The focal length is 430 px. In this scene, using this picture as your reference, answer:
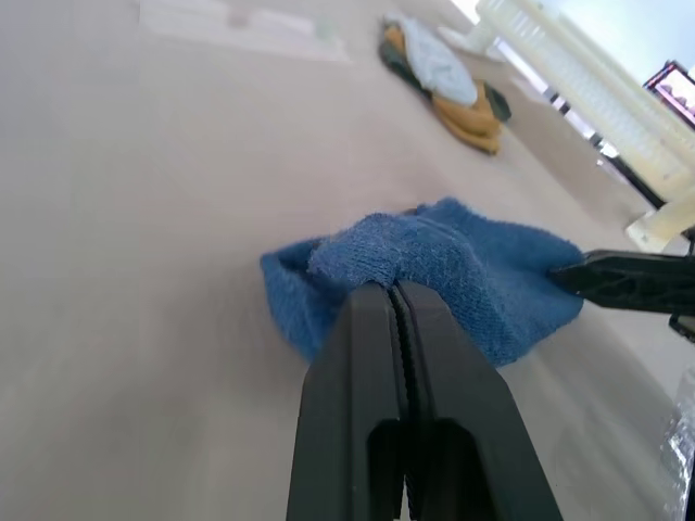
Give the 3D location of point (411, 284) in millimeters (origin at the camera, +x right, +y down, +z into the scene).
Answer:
(12, 6, 92)

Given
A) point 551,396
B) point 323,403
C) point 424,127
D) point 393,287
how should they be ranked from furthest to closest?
point 424,127 > point 551,396 > point 393,287 > point 323,403

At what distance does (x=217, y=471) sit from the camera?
0.12 meters

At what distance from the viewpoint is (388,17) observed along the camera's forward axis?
0.48 m

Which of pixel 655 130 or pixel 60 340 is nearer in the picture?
pixel 60 340

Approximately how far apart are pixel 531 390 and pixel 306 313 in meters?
0.16

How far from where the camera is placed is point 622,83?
44.2 centimetres

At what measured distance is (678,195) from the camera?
456mm

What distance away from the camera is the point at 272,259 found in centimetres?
14.4

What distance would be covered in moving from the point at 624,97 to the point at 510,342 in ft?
1.43

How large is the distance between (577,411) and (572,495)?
5.2 centimetres

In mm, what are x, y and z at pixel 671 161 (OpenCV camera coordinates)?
(334, -103, 445)

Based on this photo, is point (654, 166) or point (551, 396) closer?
point (551, 396)

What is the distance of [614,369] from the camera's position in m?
0.28

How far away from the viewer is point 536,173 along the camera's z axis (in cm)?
44.6

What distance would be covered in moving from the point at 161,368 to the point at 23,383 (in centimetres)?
3.5

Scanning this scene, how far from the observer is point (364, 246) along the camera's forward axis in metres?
0.11

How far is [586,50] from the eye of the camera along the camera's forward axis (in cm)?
45.6

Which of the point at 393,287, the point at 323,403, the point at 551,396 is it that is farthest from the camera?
the point at 551,396

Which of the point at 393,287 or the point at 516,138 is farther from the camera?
the point at 516,138

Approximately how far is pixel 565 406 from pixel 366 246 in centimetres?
19.1

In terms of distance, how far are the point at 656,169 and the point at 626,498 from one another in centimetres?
38.2

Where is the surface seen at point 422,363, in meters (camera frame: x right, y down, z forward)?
(0.011, 0.016, 0.065)
